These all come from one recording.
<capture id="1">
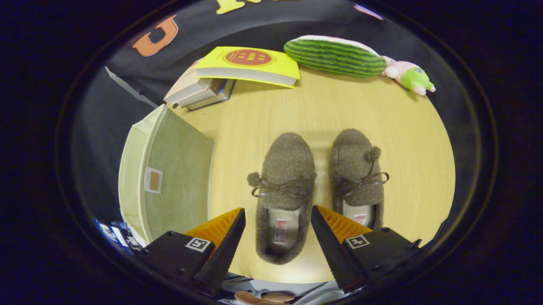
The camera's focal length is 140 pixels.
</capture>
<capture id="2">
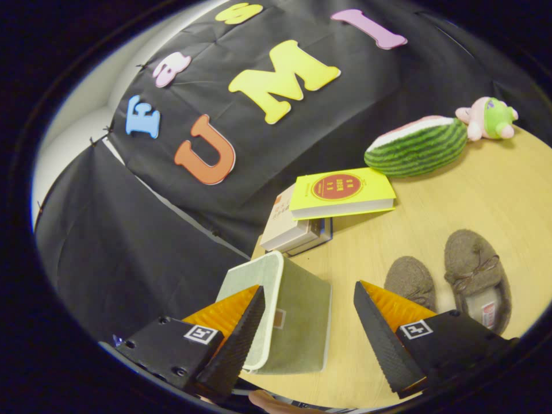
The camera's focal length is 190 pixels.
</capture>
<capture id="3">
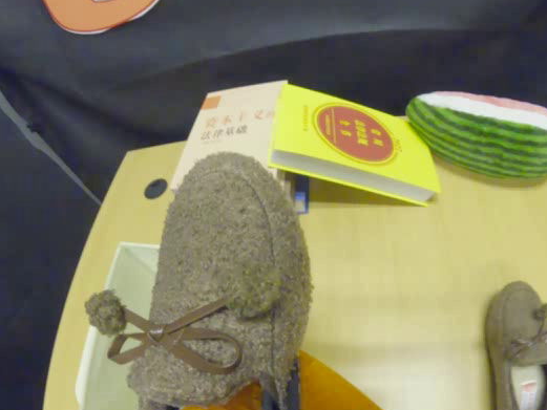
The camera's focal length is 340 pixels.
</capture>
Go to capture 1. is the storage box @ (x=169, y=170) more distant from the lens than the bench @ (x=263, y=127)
no

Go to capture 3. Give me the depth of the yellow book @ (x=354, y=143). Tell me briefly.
The camera is 0.474 meters from the yellow book @ (x=354, y=143).

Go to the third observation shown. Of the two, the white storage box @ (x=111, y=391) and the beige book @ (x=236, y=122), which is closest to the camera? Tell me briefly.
The closer one is the white storage box.

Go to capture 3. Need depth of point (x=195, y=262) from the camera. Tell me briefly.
Approximately 0.132 meters.

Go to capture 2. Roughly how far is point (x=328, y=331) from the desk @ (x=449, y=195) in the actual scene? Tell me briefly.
~0.416 meters

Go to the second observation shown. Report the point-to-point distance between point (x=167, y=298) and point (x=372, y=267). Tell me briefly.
Estimated: 1.024 meters.

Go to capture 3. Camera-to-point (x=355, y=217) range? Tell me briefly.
Somewhere near 0.516 meters.

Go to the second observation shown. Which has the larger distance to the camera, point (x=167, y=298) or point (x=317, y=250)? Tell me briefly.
Point (x=167, y=298), by depth.

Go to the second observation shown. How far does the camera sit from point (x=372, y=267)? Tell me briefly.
0.323 meters.

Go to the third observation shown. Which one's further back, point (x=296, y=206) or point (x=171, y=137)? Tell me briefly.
It's point (x=171, y=137).

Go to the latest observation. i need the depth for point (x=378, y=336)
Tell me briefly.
Roughly 0.379 meters.

